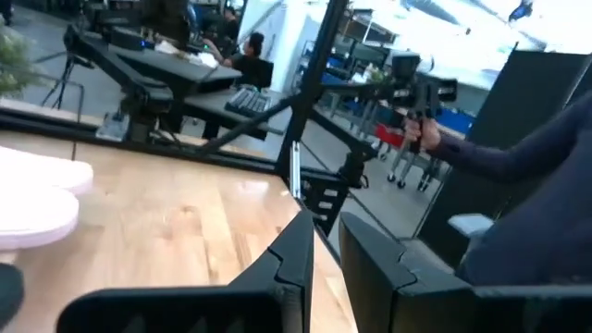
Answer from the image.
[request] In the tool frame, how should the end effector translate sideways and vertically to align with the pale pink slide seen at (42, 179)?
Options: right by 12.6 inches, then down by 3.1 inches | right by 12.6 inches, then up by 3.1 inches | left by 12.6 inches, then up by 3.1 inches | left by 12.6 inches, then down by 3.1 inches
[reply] left by 12.6 inches, then down by 3.1 inches
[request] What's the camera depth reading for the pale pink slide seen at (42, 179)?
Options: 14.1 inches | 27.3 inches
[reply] 14.1 inches
